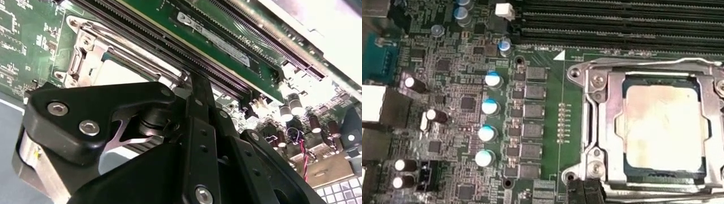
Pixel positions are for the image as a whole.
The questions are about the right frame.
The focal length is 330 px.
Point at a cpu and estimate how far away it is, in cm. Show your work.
Location: (663, 126)
Edge pixels: (658, 170), (664, 85)
Apparent size = sqrt((664 - 658)^2 + (170 - 85)^2) = 85 px
Real size: about 4.4 cm
Distance = focal length * real size / apparent size = 330 * 4.4 / 85 = 17.1 cm
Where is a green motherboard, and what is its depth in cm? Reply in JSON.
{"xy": [547, 69], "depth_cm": 18.6}
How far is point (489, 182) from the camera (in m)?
0.17
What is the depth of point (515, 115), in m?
0.18
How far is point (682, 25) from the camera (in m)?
0.19
